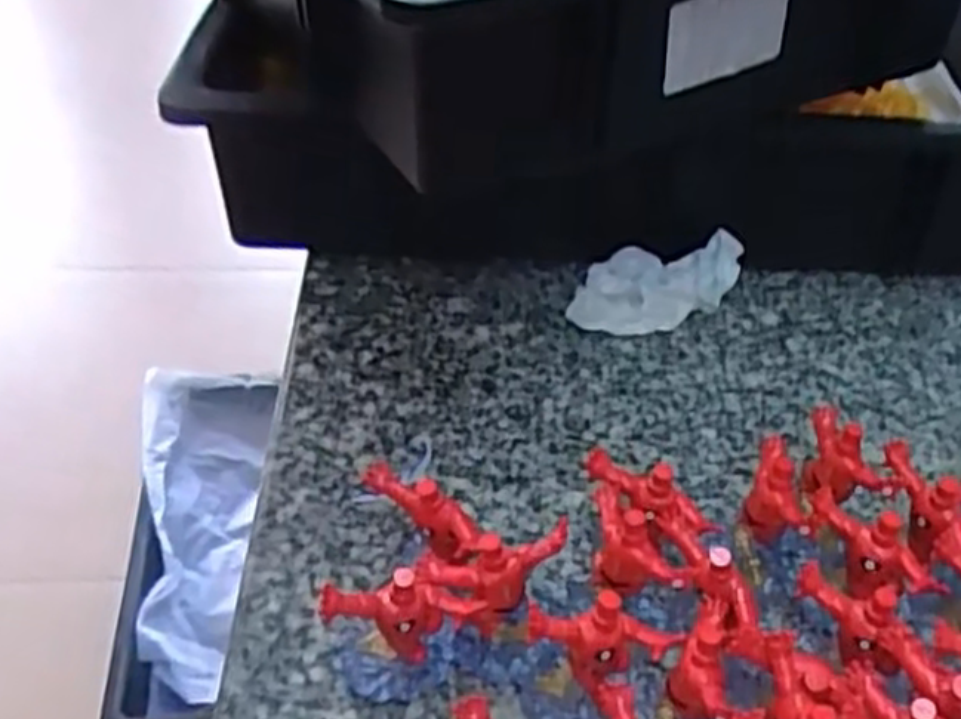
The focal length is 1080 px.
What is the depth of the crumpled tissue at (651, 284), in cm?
50.8
